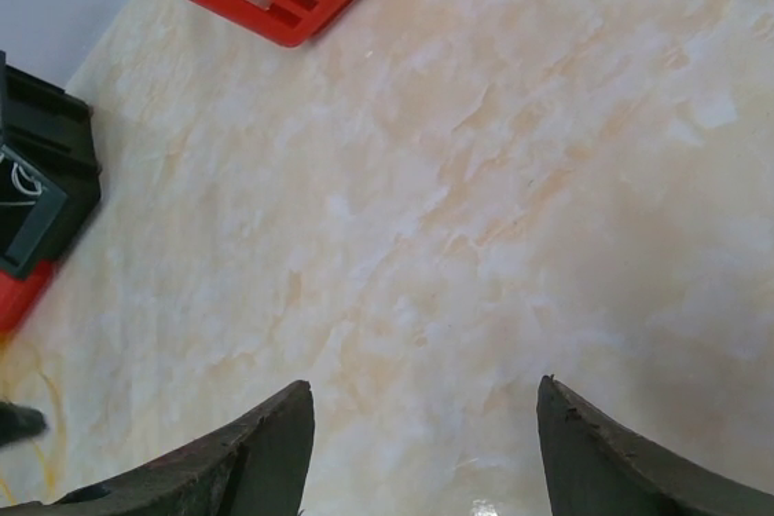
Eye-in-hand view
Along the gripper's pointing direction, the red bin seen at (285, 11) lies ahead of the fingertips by 255 millimeters.
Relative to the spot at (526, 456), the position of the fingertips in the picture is higher.
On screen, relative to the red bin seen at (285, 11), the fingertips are lower.
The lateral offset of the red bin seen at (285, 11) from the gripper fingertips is 85 millimeters left.
